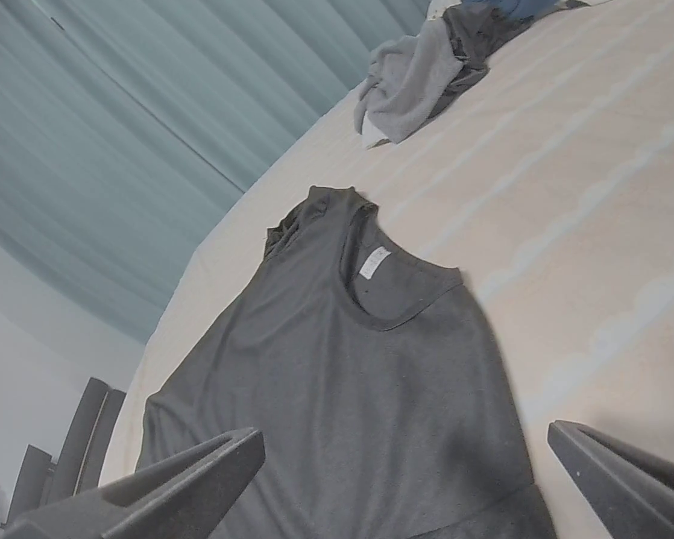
How far off is the point at (243, 34) from whoever took this picture (cm)?
129.2 cm.
From this vantage point, how far off is the point at (512, 15) (cm)?
37.2 cm.
The point at (549, 349) — depth (cm)?
12.7 cm.
Do you think the point at (418, 420) or the point at (490, 442) is closer to the camera?
The point at (490, 442).
How far does the camera sit from the point at (283, 478) (cm)?
20.6 cm.
If I'm looking through this camera, how far away is the point at (585, 134) (cm)?
17.9 cm.
Say how far the point at (490, 442) is from the point at (283, 478). [cm]
15.8 cm.
